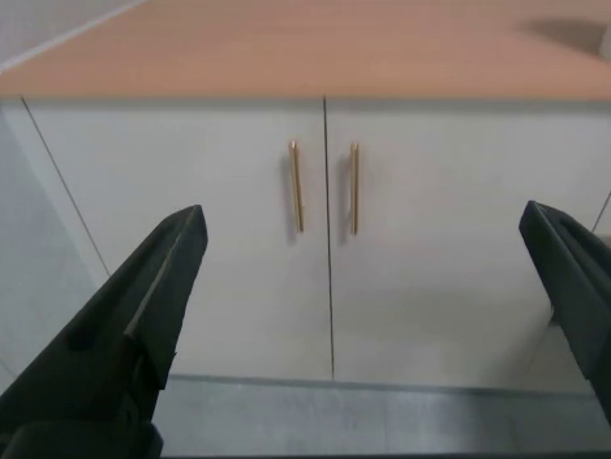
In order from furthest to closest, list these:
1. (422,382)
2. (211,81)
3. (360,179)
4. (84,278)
1. (422,382)
2. (84,278)
3. (360,179)
4. (211,81)

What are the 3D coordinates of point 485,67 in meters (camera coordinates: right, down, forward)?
(0.236, -0.212, 0.540)

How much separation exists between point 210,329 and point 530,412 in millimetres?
760

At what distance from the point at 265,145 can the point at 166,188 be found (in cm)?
17.4

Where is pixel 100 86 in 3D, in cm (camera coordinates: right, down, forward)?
(-25.5, -18.0, 55.5)

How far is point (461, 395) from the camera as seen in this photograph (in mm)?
988

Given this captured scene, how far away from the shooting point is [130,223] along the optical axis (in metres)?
0.70

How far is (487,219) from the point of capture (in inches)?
24.62

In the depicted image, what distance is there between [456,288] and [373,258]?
16.5 centimetres

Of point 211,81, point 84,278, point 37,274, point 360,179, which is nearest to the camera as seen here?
point 211,81

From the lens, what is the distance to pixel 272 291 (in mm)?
775

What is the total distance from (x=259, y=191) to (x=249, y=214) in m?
0.05

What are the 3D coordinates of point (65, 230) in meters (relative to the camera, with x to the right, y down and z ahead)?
(-0.393, 0.001, 0.729)

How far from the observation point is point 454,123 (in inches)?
21.01

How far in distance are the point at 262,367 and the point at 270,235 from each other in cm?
38.4

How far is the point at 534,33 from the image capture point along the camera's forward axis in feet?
2.22

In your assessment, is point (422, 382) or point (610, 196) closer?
point (610, 196)

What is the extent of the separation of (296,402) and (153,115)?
2.417 feet

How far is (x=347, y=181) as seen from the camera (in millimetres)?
610

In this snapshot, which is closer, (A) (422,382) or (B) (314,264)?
(B) (314,264)

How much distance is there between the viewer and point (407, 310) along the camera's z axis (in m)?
0.78

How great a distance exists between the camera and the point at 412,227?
0.65 metres

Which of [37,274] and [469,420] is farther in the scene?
[469,420]
